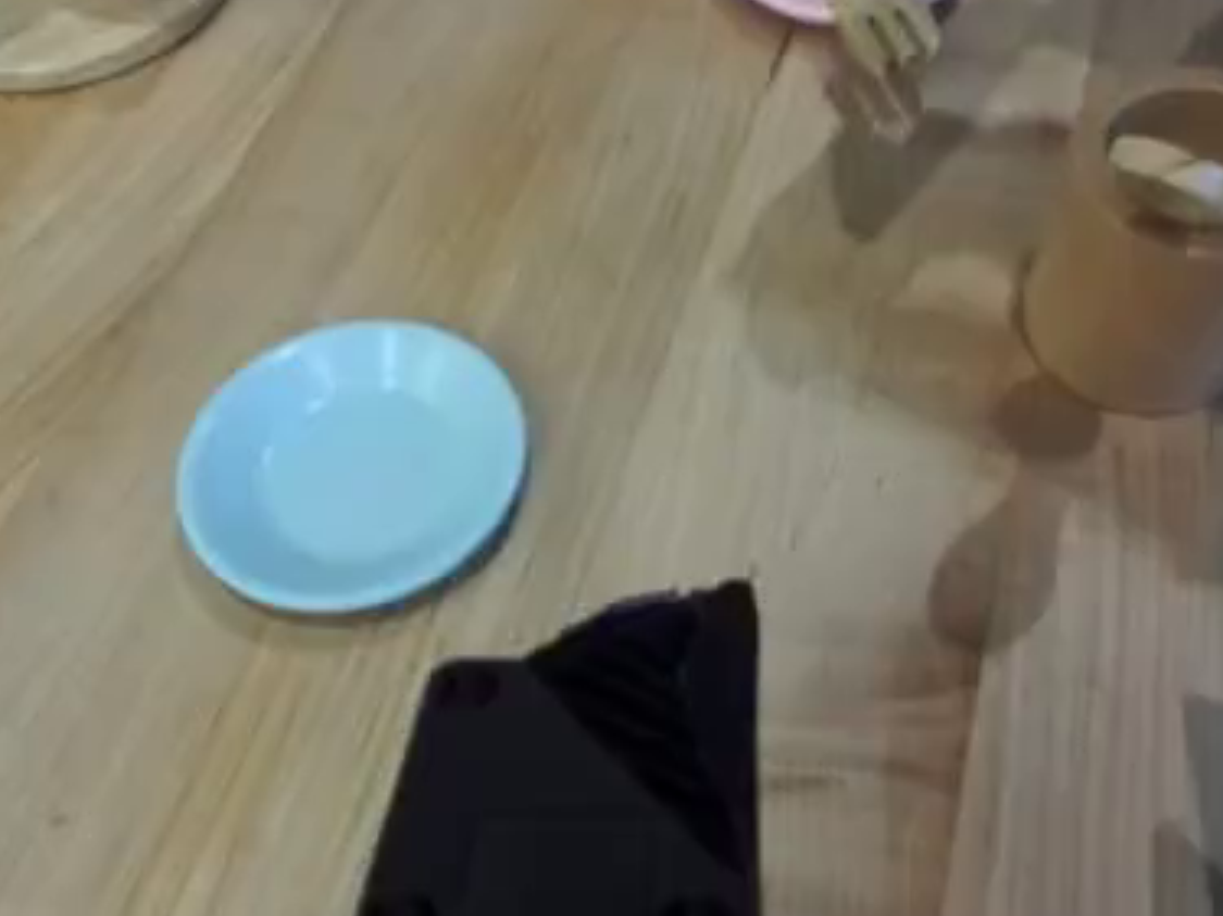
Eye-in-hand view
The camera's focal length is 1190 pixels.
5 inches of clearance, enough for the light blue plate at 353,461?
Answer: yep
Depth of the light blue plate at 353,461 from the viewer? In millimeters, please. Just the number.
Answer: 283
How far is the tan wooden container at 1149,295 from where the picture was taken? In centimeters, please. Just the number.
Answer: 26.0
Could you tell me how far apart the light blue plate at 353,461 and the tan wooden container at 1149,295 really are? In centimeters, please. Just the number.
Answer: 18.7
